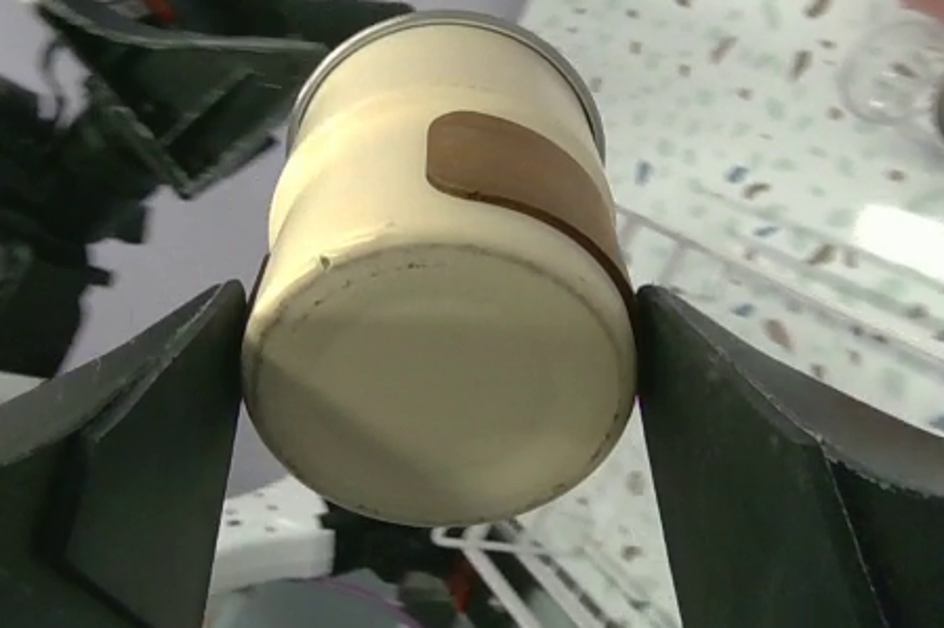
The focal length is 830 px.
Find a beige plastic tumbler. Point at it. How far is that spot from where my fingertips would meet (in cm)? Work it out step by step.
Where the fingertips would meet: at (441, 305), depth ≈ 14.9 cm
Beige plastic tumbler: at (440, 351), depth ≈ 12.5 cm
Forward = object depth - fingertip depth = 12.5 - 14.9 = -2.4 cm
Right of the fingertips ≈ 0.0 cm
Down from the fingertips ≈ 0.4 cm
Straight-line distance = √(forward² + right² + down²) = √((-2.4)² + 0.0² + 0.4²) = 2.4 cm
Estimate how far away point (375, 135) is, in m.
0.143
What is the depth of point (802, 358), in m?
0.534
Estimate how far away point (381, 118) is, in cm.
14.7
